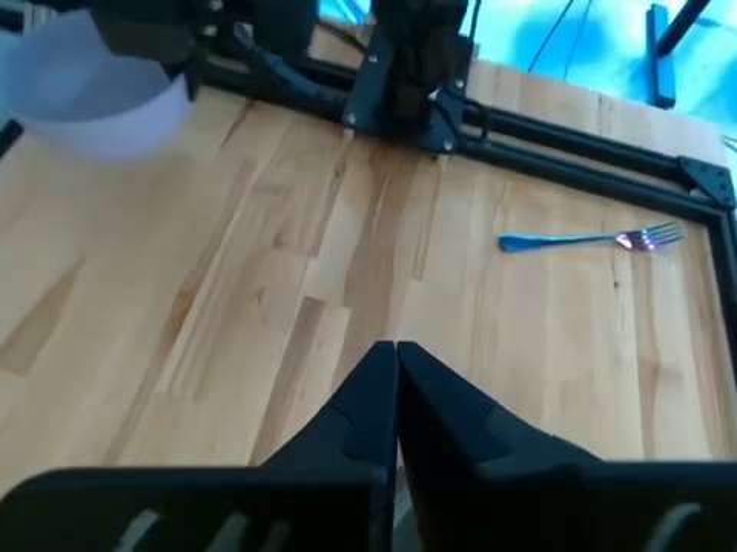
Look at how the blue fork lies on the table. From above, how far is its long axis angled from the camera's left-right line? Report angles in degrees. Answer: About 11 degrees.
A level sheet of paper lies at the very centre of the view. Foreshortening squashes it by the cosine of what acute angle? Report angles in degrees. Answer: About 32 degrees.
